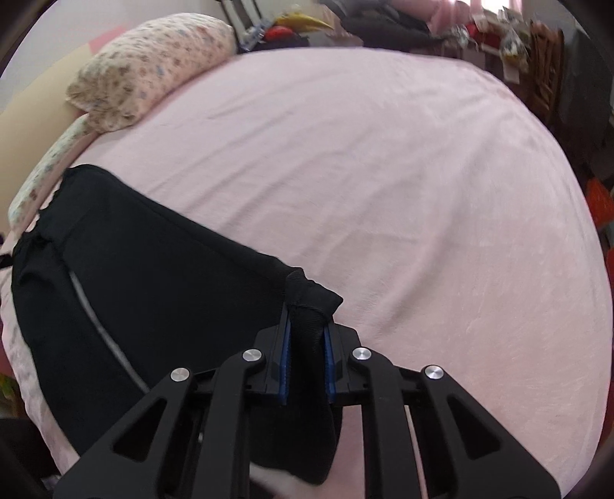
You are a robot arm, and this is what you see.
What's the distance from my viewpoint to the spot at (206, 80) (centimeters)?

60.9 centimeters.

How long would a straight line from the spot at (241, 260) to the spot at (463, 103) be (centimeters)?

47.8 centimeters.

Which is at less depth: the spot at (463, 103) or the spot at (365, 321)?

The spot at (365, 321).

